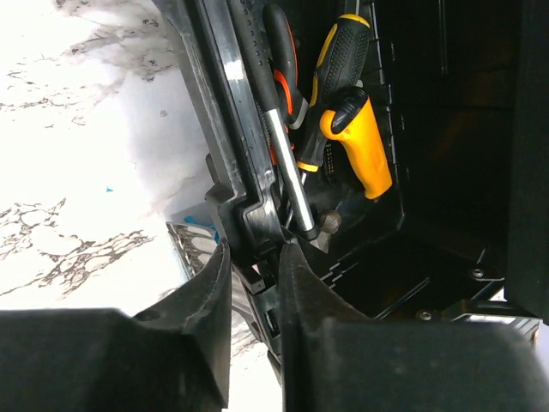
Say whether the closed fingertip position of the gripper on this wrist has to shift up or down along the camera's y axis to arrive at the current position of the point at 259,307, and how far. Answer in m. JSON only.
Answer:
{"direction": "down", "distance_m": 0.026}

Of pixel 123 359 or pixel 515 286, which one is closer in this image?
pixel 123 359

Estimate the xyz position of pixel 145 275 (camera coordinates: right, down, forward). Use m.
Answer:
(-0.090, 0.045, 0.229)

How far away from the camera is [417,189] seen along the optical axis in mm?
310

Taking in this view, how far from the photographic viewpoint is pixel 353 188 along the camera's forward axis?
0.296m

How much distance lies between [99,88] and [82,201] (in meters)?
0.066

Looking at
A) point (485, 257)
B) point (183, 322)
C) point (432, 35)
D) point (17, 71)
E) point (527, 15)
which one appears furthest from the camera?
point (485, 257)

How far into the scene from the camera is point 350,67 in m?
0.211

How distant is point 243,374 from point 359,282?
0.439 feet

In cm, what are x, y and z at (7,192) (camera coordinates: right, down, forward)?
(-14.5, -0.9, 17.8)

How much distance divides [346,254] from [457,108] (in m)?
0.151

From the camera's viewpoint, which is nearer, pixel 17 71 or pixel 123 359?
pixel 123 359

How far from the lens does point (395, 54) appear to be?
10.38 inches

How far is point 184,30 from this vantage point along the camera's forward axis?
110 millimetres

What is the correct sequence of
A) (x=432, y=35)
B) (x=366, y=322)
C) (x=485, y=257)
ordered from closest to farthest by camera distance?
(x=366, y=322)
(x=432, y=35)
(x=485, y=257)

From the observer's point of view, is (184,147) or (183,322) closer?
(183,322)

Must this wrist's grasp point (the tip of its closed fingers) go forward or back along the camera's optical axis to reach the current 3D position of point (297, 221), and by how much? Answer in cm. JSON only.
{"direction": "forward", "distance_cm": 8.8}

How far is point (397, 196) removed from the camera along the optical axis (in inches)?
12.96

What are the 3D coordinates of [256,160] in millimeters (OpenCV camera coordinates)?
(-8, -19, 131)

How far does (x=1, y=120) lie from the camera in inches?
6.65

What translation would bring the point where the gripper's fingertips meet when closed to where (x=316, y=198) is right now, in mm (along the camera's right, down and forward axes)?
(40, -28, 129)

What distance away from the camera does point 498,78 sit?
0.212 m

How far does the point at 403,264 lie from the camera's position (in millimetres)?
296

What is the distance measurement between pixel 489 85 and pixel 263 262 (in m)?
0.192

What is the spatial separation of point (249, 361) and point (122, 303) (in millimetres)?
131

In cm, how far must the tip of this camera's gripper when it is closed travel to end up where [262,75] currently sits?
10.5

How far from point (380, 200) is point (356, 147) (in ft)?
0.357
